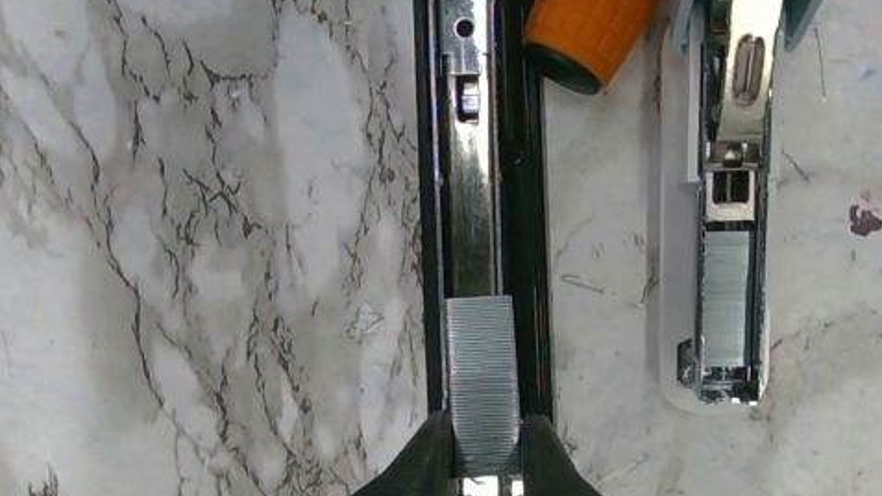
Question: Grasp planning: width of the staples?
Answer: around 0.013 m

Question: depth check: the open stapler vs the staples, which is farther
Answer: the open stapler

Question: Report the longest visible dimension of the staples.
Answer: around 0.033 m

